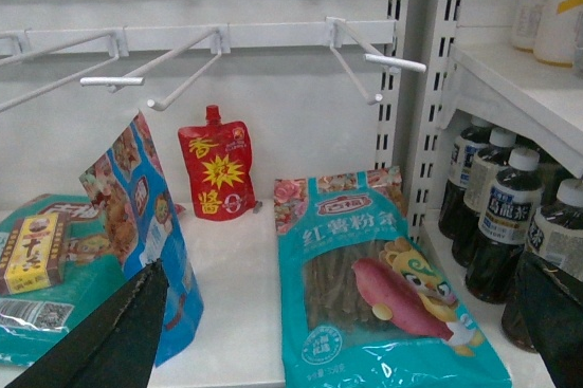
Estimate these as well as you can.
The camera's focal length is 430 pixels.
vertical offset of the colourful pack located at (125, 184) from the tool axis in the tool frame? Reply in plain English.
The TCP, moving up or down in the gripper's frame to center on the colourful pack located at (125, 184), needs to go 11.3 centimeters down.
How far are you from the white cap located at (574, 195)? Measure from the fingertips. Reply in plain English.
From the end effector fingertips to the white cap located at (574, 195) it is 41.1 centimeters.
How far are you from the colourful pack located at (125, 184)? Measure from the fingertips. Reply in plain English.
From the end effector fingertips to the colourful pack located at (125, 184) it is 30.5 centimeters.
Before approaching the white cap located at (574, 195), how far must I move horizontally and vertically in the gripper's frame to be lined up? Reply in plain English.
The alignment correction needed for the white cap located at (574, 195) in the gripper frame is 26.4 centimeters right and 15.1 centimeters down.
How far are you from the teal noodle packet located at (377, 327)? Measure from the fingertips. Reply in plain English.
From the end effector fingertips to the teal noodle packet located at (377, 327) it is 33.8 centimeters.
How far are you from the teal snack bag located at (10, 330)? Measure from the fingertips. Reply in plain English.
From the end effector fingertips to the teal snack bag located at (10, 330) it is 43.4 centimeters.
